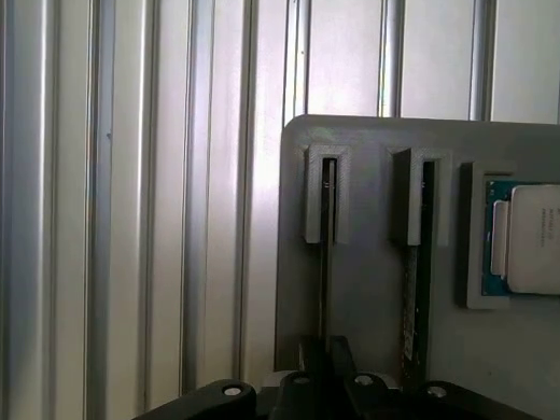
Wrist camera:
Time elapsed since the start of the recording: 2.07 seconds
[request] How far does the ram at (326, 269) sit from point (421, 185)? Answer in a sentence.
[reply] Measured in 3D, the distance from point (421, 185) to the ram at (326, 269) is 4.8cm.
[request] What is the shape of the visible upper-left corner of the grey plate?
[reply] The corner is rounded.
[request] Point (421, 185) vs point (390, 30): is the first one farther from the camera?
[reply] no
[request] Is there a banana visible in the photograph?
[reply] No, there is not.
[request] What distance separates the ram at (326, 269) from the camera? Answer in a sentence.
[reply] In camera coordinates, the ram at (326, 269) has a depth of 16.6cm.
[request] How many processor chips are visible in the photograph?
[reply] One.
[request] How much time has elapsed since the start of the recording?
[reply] The elapsed time is 2.07 seconds.
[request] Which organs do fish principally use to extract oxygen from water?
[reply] Fish principally use their gills to extract oxygen from water.
